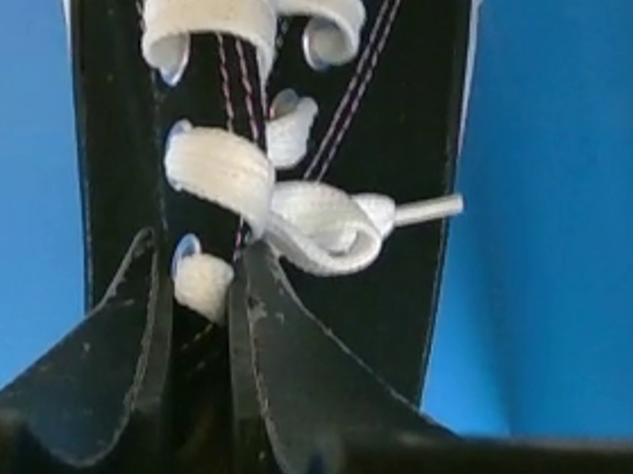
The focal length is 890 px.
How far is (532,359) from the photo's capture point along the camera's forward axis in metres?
0.244

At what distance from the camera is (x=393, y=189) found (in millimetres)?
158

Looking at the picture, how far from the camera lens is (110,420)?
77 mm

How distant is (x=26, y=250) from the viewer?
24.2cm

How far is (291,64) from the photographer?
149 millimetres

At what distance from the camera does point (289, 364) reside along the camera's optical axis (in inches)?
3.70

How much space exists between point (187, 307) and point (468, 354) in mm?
157

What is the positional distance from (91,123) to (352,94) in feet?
0.148

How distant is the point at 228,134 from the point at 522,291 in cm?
14.2

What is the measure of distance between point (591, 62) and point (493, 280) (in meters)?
0.076

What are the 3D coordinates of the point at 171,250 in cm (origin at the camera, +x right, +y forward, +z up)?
(-2.1, 12.8, -0.2)

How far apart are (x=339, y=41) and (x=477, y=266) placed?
0.133 metres

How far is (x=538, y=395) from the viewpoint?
0.793 feet

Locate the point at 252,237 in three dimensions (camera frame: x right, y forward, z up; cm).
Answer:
(-0.9, 13.0, 0.0)

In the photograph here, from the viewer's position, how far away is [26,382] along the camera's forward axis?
87 mm

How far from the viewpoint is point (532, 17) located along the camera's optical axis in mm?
246

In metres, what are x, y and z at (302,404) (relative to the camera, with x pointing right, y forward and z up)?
(-0.001, 0.083, -0.015)
